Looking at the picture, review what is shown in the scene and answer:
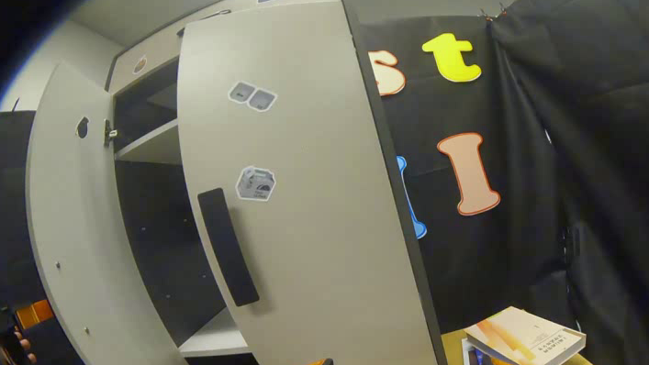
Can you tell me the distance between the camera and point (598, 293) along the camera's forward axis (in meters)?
0.586

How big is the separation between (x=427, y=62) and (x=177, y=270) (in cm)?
105.0

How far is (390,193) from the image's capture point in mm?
379

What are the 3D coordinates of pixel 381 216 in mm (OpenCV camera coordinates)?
(74, 51, 375)

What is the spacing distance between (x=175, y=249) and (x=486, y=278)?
3.145 ft

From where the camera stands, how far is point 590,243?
2.172 feet

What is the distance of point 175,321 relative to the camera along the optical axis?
48.4 cm

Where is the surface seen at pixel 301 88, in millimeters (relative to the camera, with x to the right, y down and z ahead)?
(-38, -146, 386)

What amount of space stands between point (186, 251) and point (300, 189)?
17.49 inches

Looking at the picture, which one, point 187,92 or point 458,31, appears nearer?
point 187,92

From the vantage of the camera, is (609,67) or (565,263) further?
(565,263)

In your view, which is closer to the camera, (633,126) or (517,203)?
(633,126)

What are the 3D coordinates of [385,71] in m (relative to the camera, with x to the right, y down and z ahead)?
(0.178, -0.444, 0.940)

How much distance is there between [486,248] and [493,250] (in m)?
0.034

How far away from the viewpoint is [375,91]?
39.4 cm

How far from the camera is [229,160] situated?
0.364 m

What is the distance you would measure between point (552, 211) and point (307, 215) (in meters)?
0.903

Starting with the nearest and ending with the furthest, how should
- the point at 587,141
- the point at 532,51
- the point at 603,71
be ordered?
the point at 603,71 < the point at 587,141 < the point at 532,51

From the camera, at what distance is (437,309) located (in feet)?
2.654

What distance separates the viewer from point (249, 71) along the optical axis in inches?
15.02

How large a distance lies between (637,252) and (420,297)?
712 mm

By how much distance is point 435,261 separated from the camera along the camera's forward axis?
840mm

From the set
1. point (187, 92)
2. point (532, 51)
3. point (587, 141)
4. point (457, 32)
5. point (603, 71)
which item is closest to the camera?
point (187, 92)
